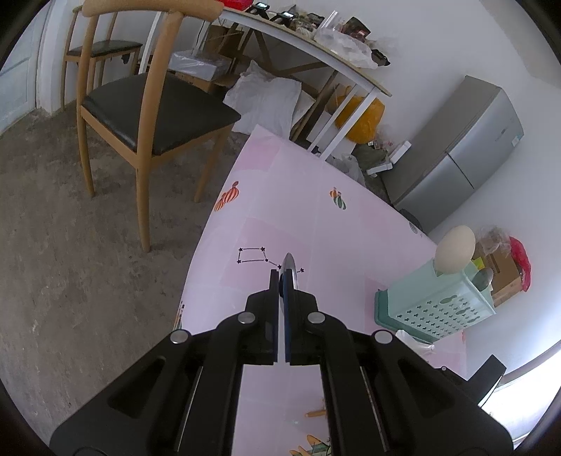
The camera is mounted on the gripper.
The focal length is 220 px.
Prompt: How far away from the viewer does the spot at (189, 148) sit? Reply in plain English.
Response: The spot at (189, 148) is at a depth of 0.445 metres.

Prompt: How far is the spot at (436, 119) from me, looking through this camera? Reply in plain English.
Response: Measured from the camera, the spot at (436, 119) is 1.507 metres away.

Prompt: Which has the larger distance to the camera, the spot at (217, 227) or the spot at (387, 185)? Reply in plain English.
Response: Looking at the spot at (217, 227) and the spot at (387, 185), the one further back is the spot at (387, 185).

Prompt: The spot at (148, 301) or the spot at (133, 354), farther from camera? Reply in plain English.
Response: Out of the spot at (148, 301) and the spot at (133, 354), the one further from the camera is the spot at (148, 301).

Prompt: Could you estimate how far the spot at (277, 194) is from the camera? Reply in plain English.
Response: Relative to the camera, the spot at (277, 194) sits at a depth of 0.317 metres.

